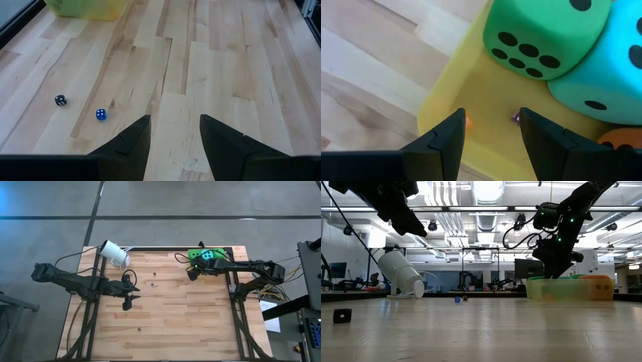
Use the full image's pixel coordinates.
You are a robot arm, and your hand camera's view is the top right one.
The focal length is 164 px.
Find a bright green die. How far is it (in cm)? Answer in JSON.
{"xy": [541, 25], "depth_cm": 10.8}
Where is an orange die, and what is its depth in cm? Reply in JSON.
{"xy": [622, 141], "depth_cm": 14.6}
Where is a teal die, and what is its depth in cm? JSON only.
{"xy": [602, 80], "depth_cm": 11.7}
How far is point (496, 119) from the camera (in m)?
0.174
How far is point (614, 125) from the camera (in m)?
0.181
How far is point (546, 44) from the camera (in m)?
0.116
